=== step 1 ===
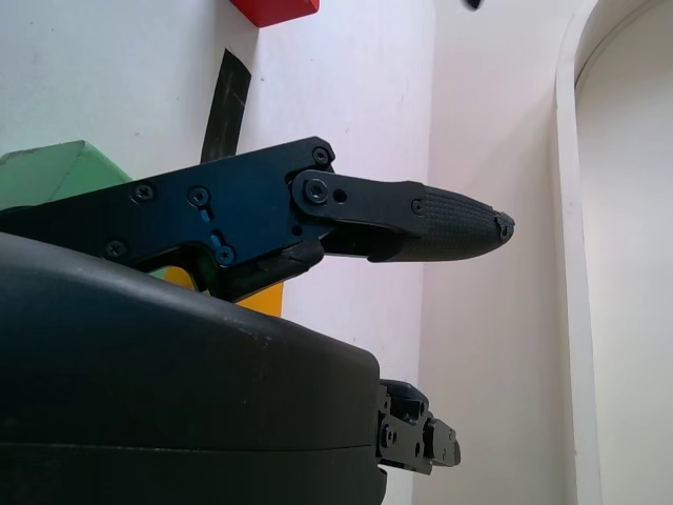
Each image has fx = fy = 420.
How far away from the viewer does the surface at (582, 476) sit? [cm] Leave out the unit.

60.0

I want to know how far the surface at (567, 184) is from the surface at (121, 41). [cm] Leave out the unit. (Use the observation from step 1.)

72.4

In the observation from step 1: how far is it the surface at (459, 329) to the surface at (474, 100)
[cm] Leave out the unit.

47.6

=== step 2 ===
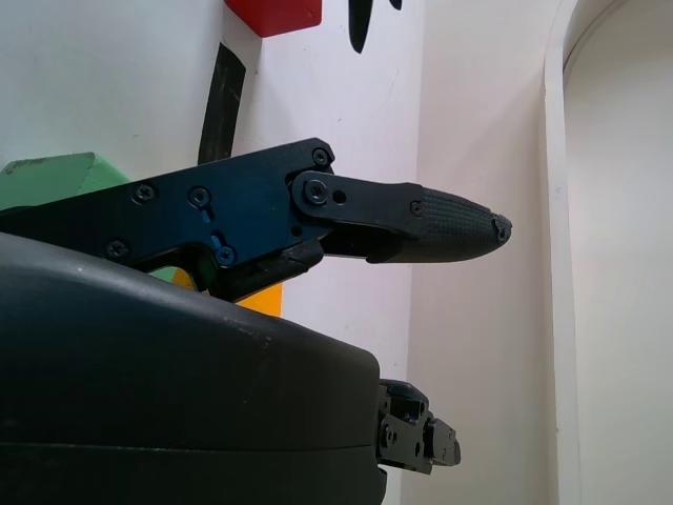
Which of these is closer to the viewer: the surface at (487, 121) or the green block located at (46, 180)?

green block located at (46, 180)

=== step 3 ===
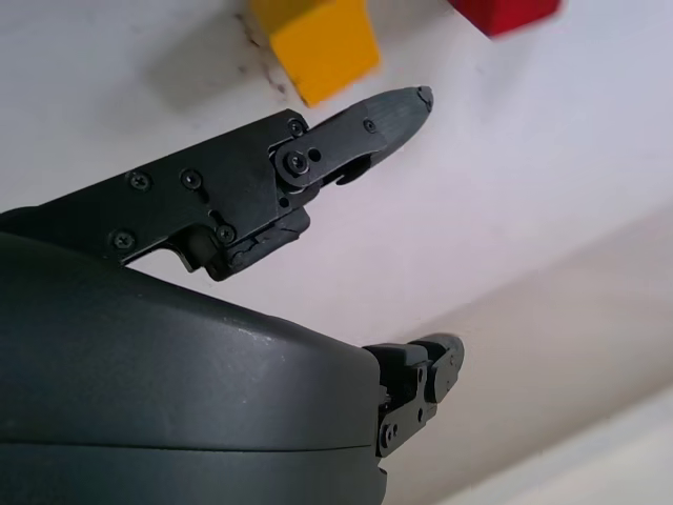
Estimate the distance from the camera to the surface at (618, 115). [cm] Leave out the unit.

40.8

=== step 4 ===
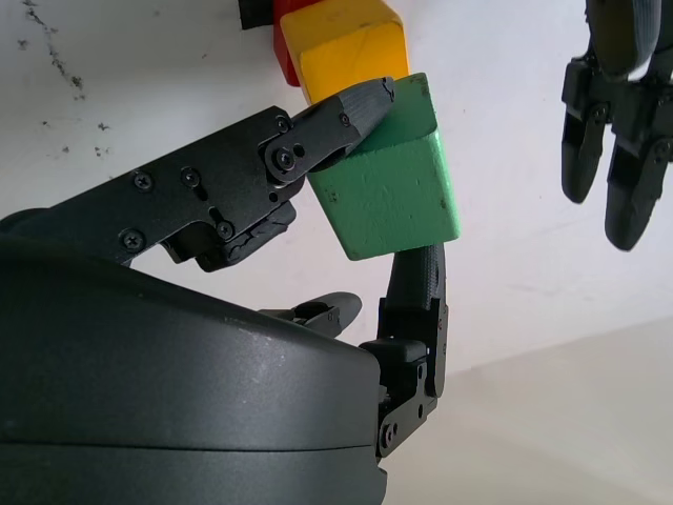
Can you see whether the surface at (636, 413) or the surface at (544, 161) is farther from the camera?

surface at (636, 413)

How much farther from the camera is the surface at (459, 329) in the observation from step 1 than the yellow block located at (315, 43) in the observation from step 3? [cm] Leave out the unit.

56.9

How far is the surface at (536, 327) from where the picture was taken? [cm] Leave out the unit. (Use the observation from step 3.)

71.1

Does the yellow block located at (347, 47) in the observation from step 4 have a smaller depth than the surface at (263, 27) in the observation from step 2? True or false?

True

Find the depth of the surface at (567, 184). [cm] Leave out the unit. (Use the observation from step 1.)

72.1

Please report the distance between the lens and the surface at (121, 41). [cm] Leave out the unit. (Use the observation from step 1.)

19.3

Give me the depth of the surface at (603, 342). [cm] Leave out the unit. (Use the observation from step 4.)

71.5

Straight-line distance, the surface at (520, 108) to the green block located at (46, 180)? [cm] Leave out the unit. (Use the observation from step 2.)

89.1

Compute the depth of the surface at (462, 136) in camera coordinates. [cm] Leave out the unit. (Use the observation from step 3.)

36.4

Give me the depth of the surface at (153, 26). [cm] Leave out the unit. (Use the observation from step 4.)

22.9

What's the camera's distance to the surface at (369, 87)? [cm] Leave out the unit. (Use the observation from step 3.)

28.5

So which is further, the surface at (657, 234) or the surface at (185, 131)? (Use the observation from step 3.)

surface at (657, 234)

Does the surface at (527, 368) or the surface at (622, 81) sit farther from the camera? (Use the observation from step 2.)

surface at (622, 81)

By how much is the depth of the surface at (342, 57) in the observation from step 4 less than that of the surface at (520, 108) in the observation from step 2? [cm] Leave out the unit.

67.4

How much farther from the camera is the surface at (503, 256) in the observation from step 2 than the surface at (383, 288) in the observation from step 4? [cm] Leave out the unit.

32.4

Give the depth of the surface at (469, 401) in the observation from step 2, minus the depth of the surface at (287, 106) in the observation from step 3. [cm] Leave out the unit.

46.6

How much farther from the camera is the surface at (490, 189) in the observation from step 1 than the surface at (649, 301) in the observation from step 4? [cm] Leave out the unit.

19.2

